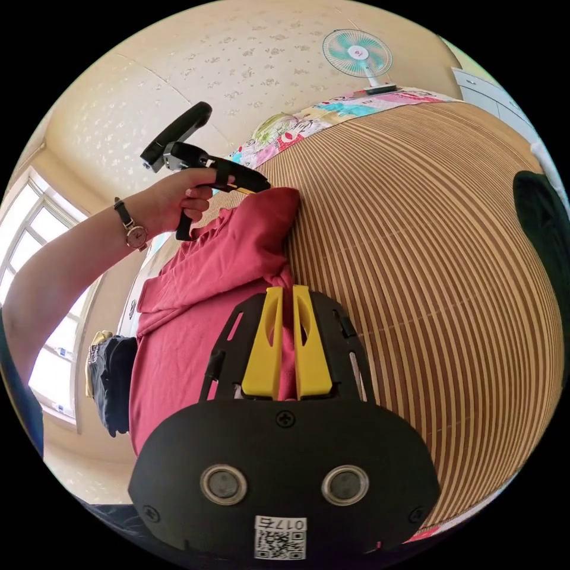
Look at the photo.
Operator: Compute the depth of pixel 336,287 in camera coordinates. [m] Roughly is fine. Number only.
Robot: 0.17
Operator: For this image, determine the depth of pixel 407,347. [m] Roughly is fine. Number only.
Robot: 0.11
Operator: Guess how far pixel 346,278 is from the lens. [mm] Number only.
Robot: 165
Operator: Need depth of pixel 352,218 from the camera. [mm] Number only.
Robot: 195
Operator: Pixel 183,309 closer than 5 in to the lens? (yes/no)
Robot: No
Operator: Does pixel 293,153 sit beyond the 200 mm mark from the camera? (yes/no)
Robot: Yes
